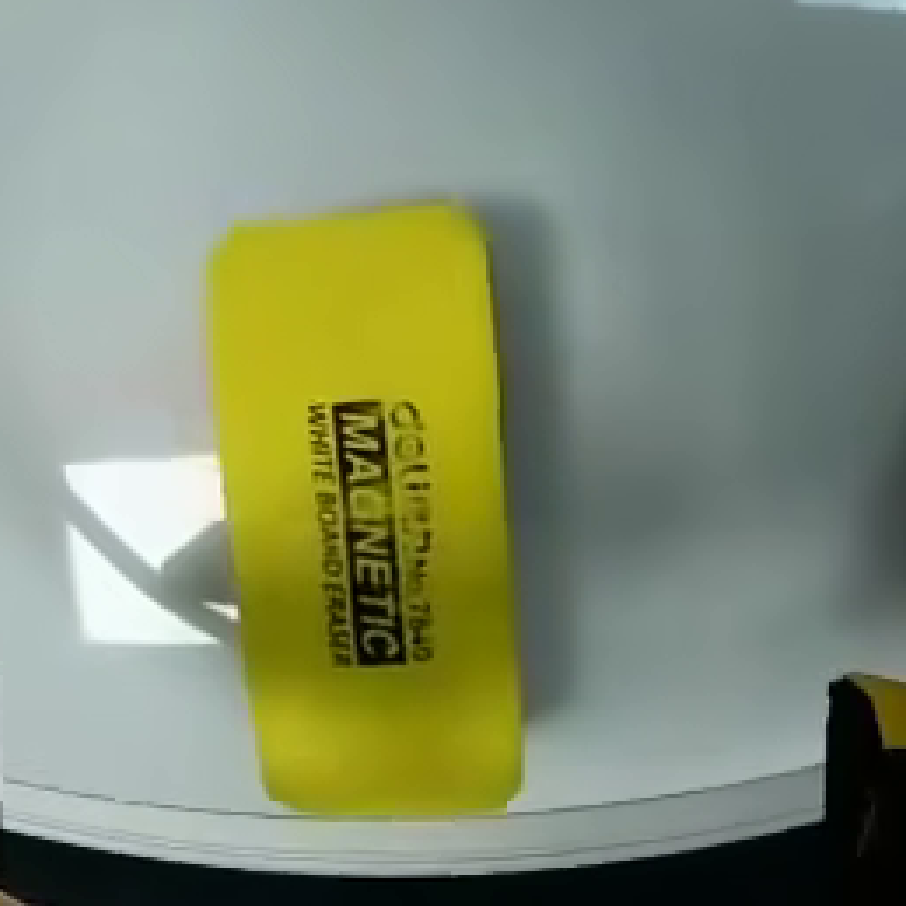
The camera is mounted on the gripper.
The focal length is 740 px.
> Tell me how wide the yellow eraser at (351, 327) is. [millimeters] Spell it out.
Forty-seven millimetres
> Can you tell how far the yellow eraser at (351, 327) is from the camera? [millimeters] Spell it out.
One hundred twenty-three millimetres
